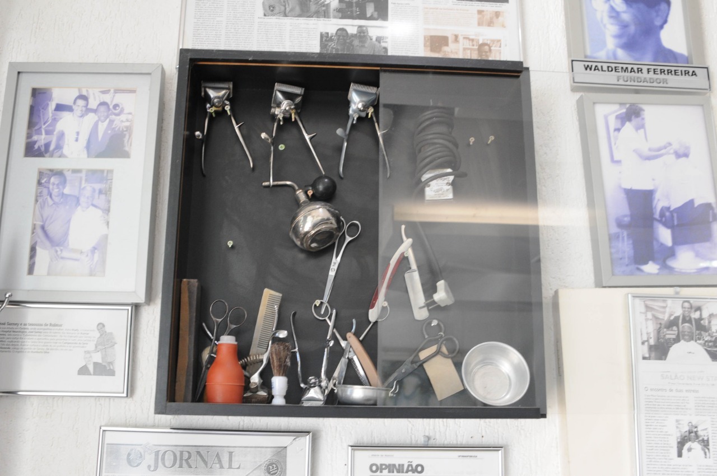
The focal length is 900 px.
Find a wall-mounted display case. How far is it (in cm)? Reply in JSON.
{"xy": [434, 217], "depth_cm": 129.8}
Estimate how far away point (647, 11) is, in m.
1.501
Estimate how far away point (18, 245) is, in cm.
134.6
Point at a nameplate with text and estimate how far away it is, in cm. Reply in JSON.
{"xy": [639, 75], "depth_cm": 145.7}
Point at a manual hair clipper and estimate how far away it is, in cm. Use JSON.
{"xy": [287, 110], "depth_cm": 138.7}
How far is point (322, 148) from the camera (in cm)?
142.1
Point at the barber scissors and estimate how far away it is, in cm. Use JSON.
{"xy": [214, 338], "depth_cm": 131.5}
